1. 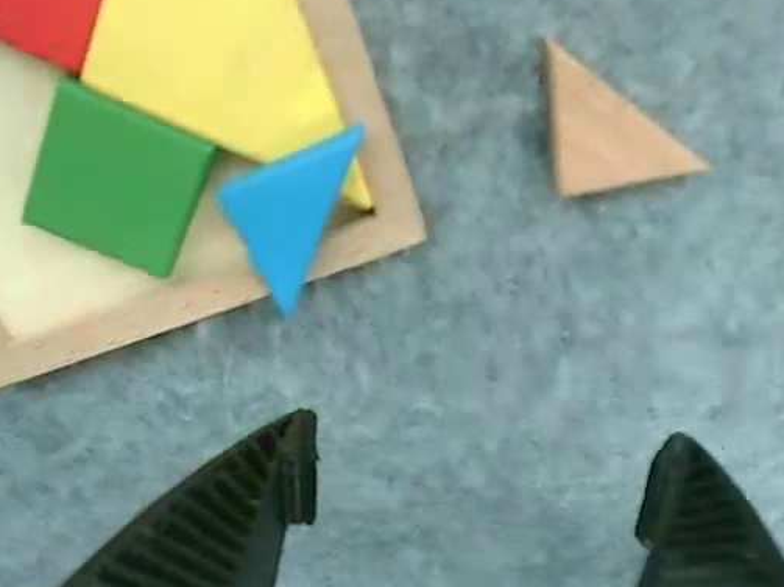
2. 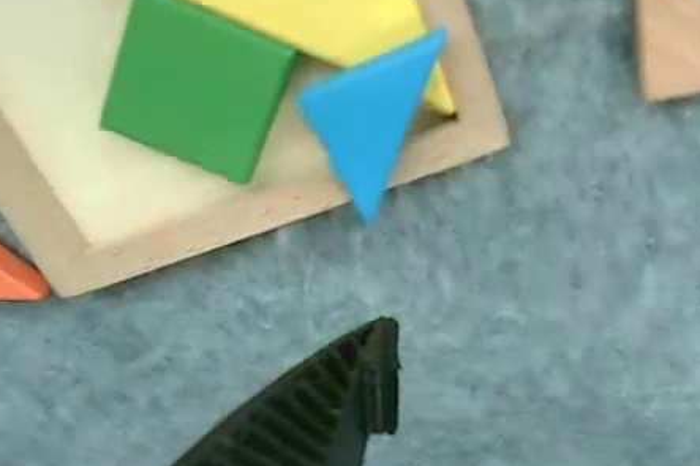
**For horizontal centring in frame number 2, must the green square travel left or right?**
right

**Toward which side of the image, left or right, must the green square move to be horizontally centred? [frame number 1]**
right

